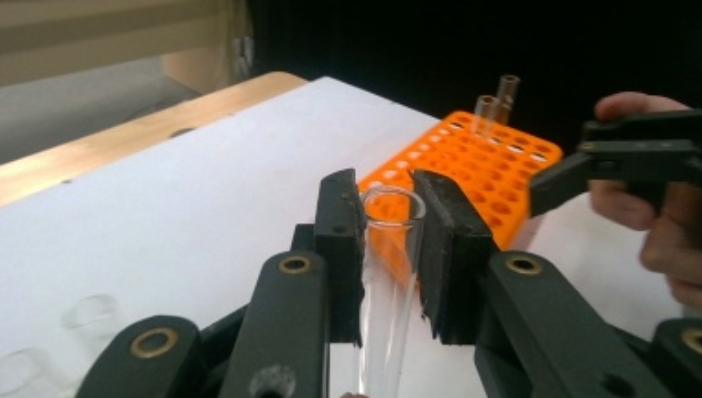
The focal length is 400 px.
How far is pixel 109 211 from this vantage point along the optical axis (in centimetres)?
34.0

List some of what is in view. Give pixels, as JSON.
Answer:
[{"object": "glass tube", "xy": [387, 288]}]

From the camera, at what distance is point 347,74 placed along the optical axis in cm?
139.3

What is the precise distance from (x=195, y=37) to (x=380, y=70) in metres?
0.883

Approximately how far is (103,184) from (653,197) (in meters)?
0.426

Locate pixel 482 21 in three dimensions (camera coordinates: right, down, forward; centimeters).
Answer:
(33.3, -45.0, 100.6)

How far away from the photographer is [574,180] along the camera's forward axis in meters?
0.210

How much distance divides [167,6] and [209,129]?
134.8 centimetres

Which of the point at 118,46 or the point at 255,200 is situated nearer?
the point at 255,200

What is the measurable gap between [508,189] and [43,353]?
0.355 m

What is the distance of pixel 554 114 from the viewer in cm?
97.4

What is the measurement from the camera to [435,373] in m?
0.257

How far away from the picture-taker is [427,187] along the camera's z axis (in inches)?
3.86

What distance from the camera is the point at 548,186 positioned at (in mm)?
208

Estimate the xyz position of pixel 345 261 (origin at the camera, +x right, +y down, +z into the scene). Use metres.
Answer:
(-0.001, 0.013, 0.083)

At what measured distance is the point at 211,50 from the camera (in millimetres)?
1787

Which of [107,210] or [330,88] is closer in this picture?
[107,210]

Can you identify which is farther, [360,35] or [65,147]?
[360,35]
